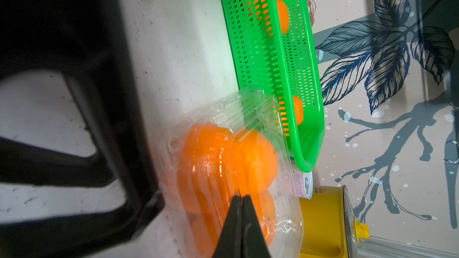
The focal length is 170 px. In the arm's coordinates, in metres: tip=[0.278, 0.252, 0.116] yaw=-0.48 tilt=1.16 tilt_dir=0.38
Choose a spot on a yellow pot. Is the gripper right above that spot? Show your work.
Yellow pot: pixel (334, 232)
Going straight down, the gripper lands at: (145, 188)
Error right in the picture: about 0.349 m
Error up in the picture: about -0.101 m
Picture right, in the arm's axes = (cos(yaw), sin(yaw)) = (cos(-0.48), sin(-0.48)) = (0.887, -0.462)
Picture up, in the arm's axes = (-sin(yaw), cos(yaw)) = (0.462, 0.887)
Move = error right * picture right + error up * picture up = 0.349 * (0.887, -0.462) + (-0.101) * (0.462, 0.887) = (0.263, -0.251) m
Goal = tip + move = (0.278, 0.252) + (0.263, -0.251) = (0.541, 0.001) m
Distance to move = sqrt(0.263^2 + (-0.251)^2) = 0.364 m
Lined up (within 0.02 m)? 0.364 >= 0.02, so no
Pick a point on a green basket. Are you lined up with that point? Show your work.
Green basket: pixel (275, 59)
Going straight down, the gripper lands at: (145, 188)
Error right in the picture: about 0.122 m
Error up in the picture: about 0.157 m
Picture right, in the arm's axes = (cos(yaw), sin(yaw)) = (cos(-0.48), sin(-0.48)) = (0.887, -0.462)
Picture up, in the arm's axes = (-sin(yaw), cos(yaw)) = (0.462, 0.887)
Move = error right * picture right + error up * picture up = 0.122 * (0.887, -0.462) + 0.157 * (0.462, 0.887) = (0.181, 0.083) m
Goal = tip + move = (0.278, 0.252) + (0.181, 0.083) = (0.459, 0.335) m
Distance to move = sqrt(0.181^2 + 0.083^2) = 0.199 m
Lined up (within 0.02 m)? 0.199 >= 0.02, so no
